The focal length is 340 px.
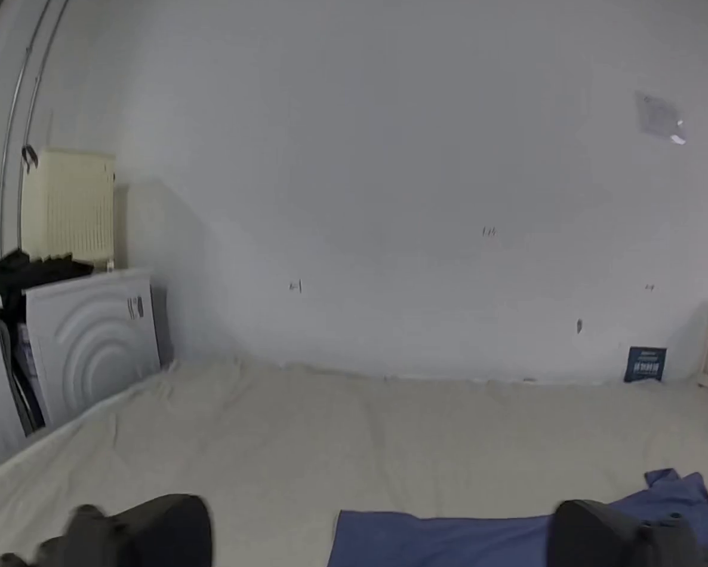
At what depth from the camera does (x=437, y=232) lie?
1.05 metres

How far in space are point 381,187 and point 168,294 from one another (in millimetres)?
983

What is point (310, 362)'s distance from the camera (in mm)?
1201

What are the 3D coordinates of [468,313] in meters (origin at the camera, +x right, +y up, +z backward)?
(0.370, -0.093, -1.052)

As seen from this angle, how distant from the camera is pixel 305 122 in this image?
1123 mm

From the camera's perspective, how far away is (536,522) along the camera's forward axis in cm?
35.8

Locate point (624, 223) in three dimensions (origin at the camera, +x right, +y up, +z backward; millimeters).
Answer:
(888, 241, -895)

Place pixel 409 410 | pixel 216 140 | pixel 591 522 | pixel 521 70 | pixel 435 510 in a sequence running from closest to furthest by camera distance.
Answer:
pixel 591 522 < pixel 435 510 < pixel 409 410 < pixel 521 70 < pixel 216 140

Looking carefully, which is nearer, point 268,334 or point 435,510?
point 435,510

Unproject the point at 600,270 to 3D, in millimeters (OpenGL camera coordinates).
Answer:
(807, 71, -931)

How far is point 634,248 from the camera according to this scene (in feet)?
2.93

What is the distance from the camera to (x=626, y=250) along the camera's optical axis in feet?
2.95

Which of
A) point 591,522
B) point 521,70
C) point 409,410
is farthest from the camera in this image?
point 521,70

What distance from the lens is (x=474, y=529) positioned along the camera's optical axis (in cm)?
36.5

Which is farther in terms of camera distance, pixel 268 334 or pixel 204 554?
pixel 268 334

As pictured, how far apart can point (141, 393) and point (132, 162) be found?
43.92 inches

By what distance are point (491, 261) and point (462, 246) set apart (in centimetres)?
10.3

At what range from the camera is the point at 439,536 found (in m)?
0.36

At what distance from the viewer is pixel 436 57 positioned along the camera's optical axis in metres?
0.99

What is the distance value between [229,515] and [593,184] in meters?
1.29

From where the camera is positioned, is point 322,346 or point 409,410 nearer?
point 409,410

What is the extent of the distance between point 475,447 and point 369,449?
212 mm

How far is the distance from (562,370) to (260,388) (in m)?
0.98
